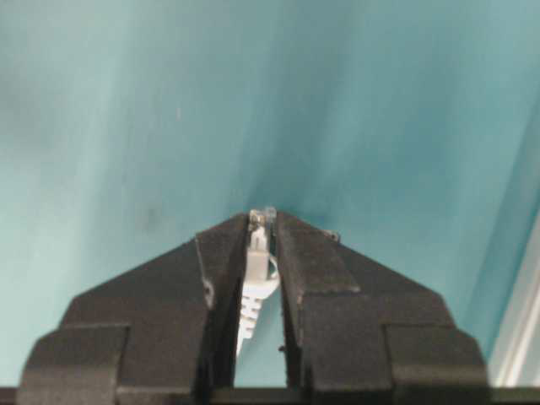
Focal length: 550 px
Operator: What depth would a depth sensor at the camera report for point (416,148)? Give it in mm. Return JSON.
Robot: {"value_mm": 163}
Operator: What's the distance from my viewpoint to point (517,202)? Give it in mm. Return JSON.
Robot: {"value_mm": 163}
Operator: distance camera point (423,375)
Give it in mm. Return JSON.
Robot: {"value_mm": 70}
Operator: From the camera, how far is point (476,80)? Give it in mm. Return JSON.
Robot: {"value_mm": 158}
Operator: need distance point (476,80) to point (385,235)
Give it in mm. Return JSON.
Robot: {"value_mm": 52}
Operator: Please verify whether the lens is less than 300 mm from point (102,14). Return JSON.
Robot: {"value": true}
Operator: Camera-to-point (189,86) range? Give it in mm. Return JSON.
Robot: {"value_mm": 166}
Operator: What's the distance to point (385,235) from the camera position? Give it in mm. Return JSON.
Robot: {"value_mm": 167}
